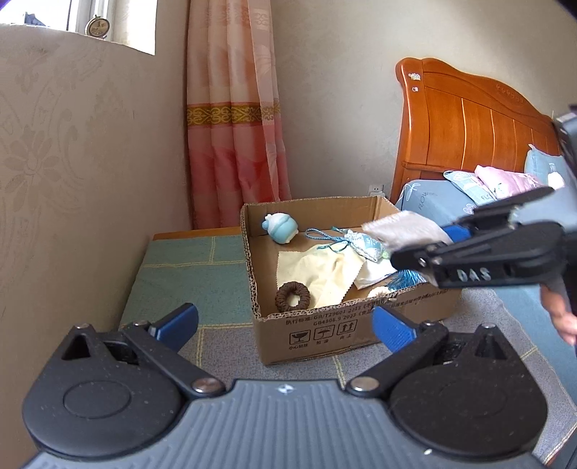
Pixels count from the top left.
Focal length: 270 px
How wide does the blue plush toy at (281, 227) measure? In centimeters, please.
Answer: 5.4 centimeters
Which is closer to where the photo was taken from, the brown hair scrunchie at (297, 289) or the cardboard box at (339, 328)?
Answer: the cardboard box
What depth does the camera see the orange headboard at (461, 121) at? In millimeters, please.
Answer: 1053 millimeters
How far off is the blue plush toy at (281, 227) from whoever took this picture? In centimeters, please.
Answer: 40.9 centimeters
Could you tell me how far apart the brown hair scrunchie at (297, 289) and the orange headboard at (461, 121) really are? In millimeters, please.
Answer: 1333 millimeters
